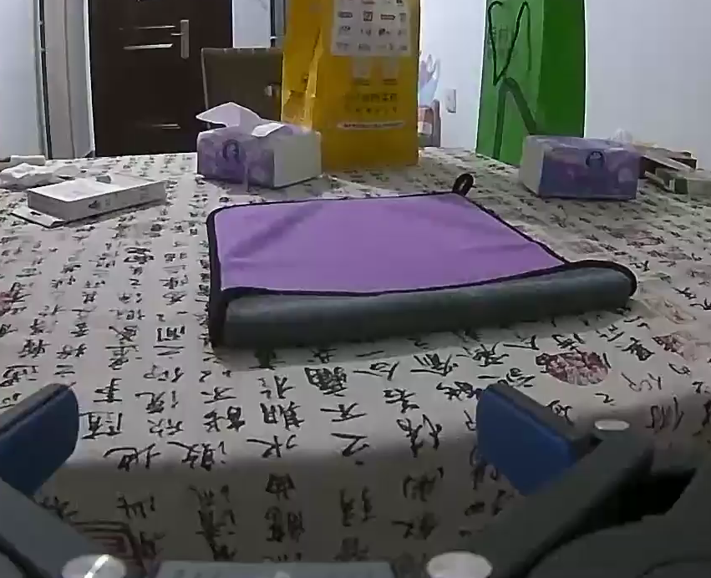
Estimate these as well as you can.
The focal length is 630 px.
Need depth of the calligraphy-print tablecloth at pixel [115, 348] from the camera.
35 cm
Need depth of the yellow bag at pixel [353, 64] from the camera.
78 cm
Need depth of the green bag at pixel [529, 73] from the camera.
86 cm
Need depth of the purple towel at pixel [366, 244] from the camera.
54 cm
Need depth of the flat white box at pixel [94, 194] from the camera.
61 cm
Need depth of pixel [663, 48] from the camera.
108 cm
